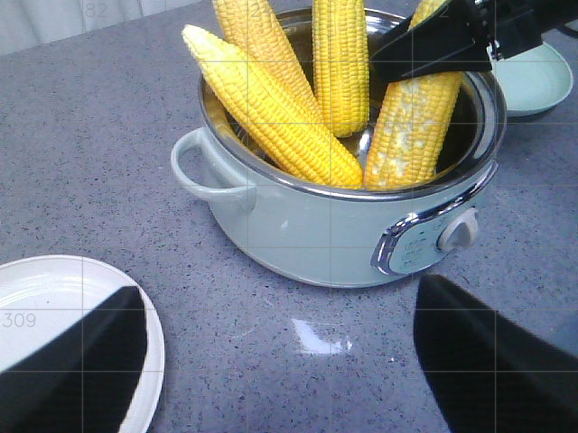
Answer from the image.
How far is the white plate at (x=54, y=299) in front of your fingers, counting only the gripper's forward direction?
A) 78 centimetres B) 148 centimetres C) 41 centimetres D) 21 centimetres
D) 21 centimetres
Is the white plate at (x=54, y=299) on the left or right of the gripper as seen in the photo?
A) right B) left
B) left
